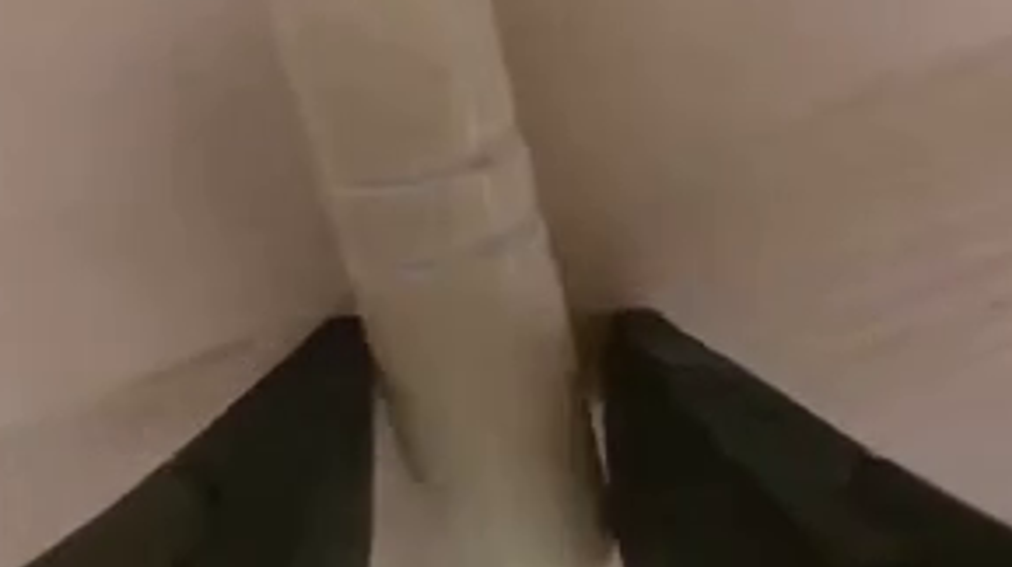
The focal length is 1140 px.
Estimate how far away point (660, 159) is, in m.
0.102
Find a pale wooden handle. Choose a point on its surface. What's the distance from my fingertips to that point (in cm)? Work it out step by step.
Where the fingertips would meet: at (496, 360), depth: about 10.9 cm
Pale wooden handle: at (390, 54), depth: about 8.3 cm
Ahead = object depth - fingertip depth = 8.3 - 10.9 = -2.6 cm
Right of the fingertips: about -1.0 cm
Down from the fingertips: about -2.7 cm
Total distance = sqrt(ahead^2 + right^2 + down^2) = sqrt((-2.6)^2 + (-1.0)^2 + (-2.7)^2) = 3.9 cm
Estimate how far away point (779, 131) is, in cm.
10.1
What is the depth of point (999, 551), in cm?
6.3
